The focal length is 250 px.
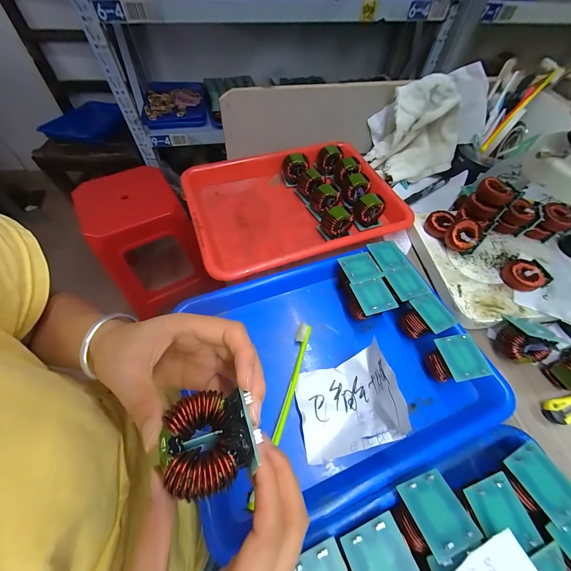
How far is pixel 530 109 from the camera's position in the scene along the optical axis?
19.26 inches

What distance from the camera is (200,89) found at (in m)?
1.146

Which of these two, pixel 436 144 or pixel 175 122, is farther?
pixel 175 122

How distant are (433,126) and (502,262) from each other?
30.0cm

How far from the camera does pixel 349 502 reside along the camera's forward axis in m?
0.217

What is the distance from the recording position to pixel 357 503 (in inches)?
8.57

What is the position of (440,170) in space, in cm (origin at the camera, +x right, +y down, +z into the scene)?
(31.5, -23.3, 51.1)

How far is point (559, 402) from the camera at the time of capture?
288 millimetres

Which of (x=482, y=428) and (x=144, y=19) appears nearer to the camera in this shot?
(x=482, y=428)

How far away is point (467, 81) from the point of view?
0.425m

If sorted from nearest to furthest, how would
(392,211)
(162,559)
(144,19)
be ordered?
1. (162,559)
2. (392,211)
3. (144,19)

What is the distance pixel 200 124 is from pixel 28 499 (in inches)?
49.19

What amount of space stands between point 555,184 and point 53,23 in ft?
5.868

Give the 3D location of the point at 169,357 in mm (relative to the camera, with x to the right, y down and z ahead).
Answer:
(-86, 54, 186)

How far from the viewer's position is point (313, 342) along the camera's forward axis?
1.063 ft

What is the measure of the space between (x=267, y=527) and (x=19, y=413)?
0.522ft

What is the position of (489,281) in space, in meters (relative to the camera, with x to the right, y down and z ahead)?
(0.289, -0.006, 0.356)

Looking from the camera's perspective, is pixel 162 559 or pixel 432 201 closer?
pixel 162 559

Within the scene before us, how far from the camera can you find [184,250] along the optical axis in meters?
0.858

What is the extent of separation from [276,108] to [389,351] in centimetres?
46.6

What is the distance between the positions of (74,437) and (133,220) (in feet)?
2.475

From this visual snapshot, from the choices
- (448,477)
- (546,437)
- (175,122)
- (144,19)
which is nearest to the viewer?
(448,477)

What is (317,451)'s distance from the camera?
0.829ft
